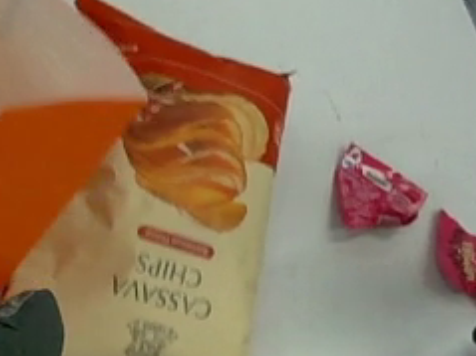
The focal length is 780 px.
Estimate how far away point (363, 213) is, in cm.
68.9
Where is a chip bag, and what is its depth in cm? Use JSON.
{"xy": [150, 261], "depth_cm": 47.3}
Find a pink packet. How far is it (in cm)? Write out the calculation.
Location: (377, 197)
Endpoints: (337, 175), (408, 223)
Size in pixels = sqrt((408 - 337)^2 + (223 - 175)^2) = 86 px
True size ≈ 7.7 cm
Depth = focal length * true size / size in pixels = 780 * 7.7 / 86 = 69.8 cm
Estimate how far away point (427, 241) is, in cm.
75.0
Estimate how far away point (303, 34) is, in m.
0.768
